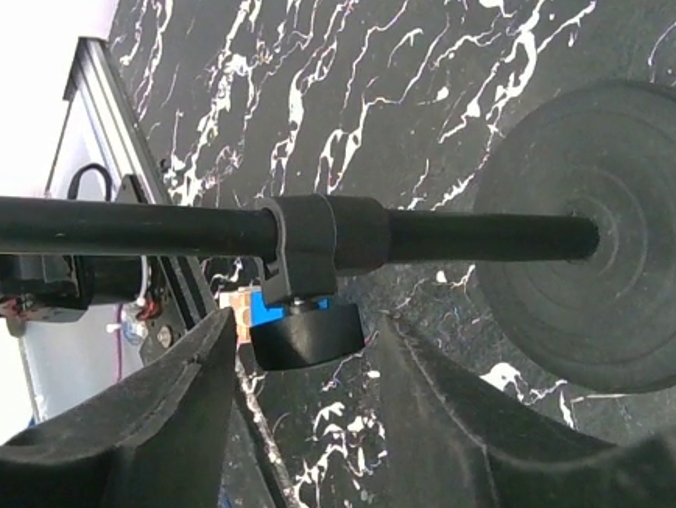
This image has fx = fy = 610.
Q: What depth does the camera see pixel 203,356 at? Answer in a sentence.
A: Pixel 203,356 appears at a camera distance of 4.2 in.
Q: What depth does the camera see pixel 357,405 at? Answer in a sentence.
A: Pixel 357,405 appears at a camera distance of 14.2 in.
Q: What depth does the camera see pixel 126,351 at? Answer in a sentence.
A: Pixel 126,351 appears at a camera distance of 25.1 in.
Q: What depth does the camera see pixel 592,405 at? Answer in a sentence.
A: Pixel 592,405 appears at a camera distance of 9.9 in.
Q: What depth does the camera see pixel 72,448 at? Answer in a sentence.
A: Pixel 72,448 appears at a camera distance of 2.6 in.
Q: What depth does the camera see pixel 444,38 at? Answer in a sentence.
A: Pixel 444,38 appears at a camera distance of 11.8 in.
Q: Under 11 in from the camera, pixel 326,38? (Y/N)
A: N
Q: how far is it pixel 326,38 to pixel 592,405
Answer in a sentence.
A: Pixel 326,38 and pixel 592,405 sit about 9.9 in from each other.
